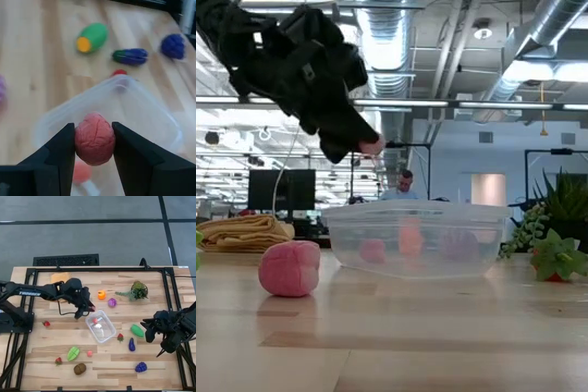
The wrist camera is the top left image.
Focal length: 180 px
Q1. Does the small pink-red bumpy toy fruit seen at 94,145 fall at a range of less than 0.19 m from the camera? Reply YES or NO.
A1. YES.

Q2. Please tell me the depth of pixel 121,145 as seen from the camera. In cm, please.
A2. Roughly 8.8 cm.

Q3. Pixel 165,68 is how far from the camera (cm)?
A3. Roughly 41.3 cm.

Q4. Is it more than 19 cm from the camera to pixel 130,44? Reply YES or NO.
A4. YES.

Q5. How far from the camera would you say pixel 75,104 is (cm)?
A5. Roughly 21.6 cm.

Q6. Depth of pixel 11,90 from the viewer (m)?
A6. Roughly 0.249 m.

